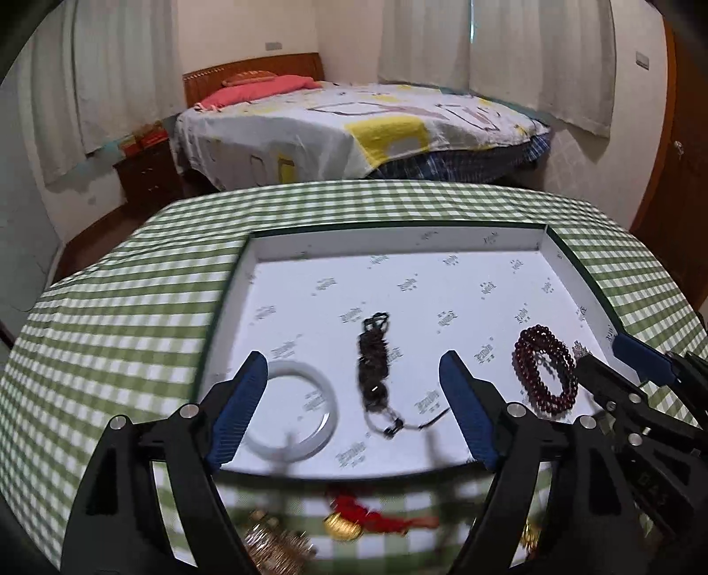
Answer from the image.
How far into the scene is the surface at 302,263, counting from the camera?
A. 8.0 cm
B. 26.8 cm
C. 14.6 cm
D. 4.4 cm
B
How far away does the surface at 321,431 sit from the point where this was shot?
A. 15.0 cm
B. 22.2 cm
A
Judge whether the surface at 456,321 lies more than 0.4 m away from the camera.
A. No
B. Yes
A
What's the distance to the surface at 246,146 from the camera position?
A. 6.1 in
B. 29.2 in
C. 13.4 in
B
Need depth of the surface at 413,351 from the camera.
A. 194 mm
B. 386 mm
A
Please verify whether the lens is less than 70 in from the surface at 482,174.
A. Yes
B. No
A
